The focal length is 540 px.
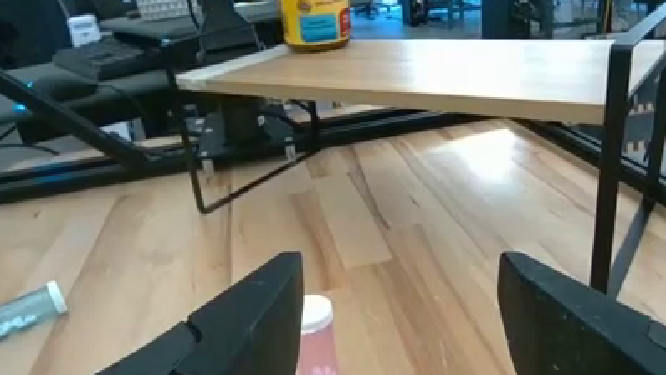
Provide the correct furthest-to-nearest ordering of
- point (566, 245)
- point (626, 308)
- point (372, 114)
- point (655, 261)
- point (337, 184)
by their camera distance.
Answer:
point (372, 114) → point (337, 184) → point (566, 245) → point (655, 261) → point (626, 308)

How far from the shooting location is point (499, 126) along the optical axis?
2.366 ft

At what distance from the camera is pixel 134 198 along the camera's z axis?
0.654m

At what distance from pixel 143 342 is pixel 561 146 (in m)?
0.493

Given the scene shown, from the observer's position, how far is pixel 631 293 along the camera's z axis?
369 millimetres

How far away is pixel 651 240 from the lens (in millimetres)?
425

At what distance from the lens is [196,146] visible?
2.329 feet

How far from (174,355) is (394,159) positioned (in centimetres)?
60.5

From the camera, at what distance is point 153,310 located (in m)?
0.432

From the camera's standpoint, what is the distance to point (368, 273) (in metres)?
0.438

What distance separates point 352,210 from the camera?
1.800 ft

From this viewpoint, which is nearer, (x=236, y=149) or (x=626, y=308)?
(x=626, y=308)

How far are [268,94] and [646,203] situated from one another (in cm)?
34.8

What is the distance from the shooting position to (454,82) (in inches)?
14.97

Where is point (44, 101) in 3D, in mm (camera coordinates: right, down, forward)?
(-342, -103, 658)

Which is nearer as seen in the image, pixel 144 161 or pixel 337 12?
pixel 337 12

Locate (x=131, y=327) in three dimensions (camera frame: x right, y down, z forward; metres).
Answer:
(-0.150, 0.104, 0.415)

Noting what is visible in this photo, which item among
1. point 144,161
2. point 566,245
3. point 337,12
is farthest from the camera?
point 144,161

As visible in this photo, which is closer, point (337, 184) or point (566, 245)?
point (566, 245)

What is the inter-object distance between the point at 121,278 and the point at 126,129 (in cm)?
57.8

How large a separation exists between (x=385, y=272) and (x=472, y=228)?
0.321ft

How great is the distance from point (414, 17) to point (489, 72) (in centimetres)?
475.9

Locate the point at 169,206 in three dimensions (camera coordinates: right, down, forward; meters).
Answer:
(-0.180, 0.021, 0.614)
